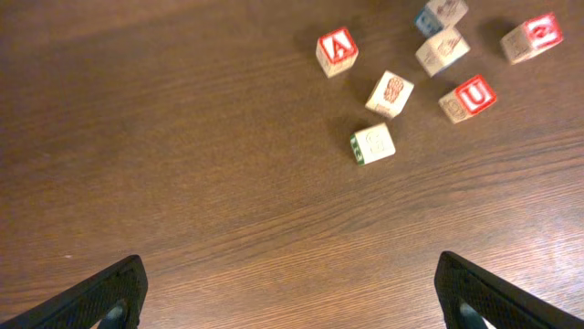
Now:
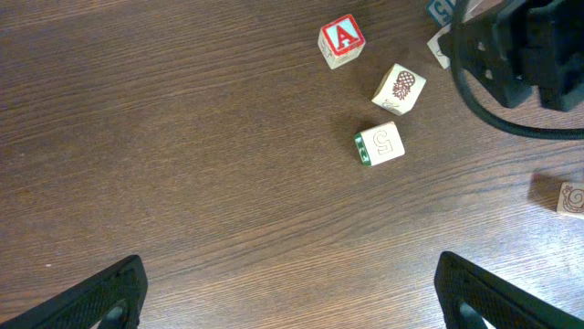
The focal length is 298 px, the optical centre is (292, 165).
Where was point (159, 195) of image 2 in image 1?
[170, 191]
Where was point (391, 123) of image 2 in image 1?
[383, 125]
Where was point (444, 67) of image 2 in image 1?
[431, 74]
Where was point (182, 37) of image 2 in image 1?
[193, 49]
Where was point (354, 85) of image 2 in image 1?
[349, 91]
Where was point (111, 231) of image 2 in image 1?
[126, 225]
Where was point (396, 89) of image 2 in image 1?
[387, 93]
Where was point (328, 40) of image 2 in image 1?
[325, 51]
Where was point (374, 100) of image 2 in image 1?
[367, 105]
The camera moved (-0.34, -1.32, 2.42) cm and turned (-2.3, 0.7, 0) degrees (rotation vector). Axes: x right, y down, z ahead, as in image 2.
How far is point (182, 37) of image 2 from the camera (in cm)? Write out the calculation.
Match in image 1: (193, 49)
Lens distortion: small
Without the rotation = (193, 49) rotated by (2.3, -0.7, 0) degrees = (187, 34)
Disparity in x = 187 - 182 = 5 px, too small to triangulate
Estimated depth: about 28.8 cm
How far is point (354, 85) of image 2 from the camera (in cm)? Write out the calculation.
Match in image 1: (349, 91)
Lens distortion: small
Without the rotation = (349, 91) rotated by (2.3, -0.7, 0) degrees = (346, 78)
Disparity in x = 346 - 354 = -8 px, too small to triangulate
Estimated depth: about 28.7 cm
